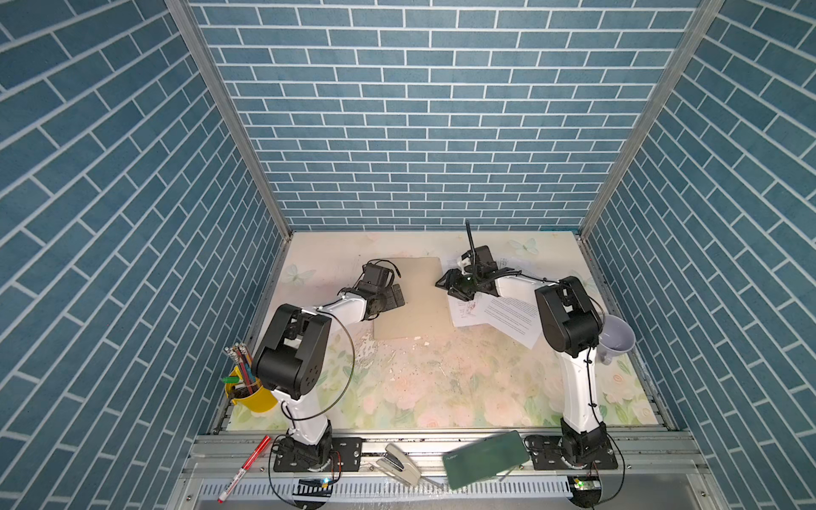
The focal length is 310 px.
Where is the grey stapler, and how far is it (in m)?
(395, 461), 0.724 m
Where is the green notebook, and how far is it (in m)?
(474, 462), 0.738 m
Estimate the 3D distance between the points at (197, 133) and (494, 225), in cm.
99.6
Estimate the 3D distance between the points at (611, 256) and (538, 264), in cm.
25.2
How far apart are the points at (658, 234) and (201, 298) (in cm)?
124.8
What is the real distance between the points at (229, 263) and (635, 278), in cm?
123.8
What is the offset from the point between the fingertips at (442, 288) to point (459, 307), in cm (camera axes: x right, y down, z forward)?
5.5, 6.2, -1.3
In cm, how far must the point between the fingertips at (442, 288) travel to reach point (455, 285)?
10.7
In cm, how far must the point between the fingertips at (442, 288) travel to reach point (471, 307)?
11.3
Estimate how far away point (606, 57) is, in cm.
81.0
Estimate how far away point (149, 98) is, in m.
0.651
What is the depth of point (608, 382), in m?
0.875
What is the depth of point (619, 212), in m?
1.075
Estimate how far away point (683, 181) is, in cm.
80.4
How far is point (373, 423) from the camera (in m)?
0.800
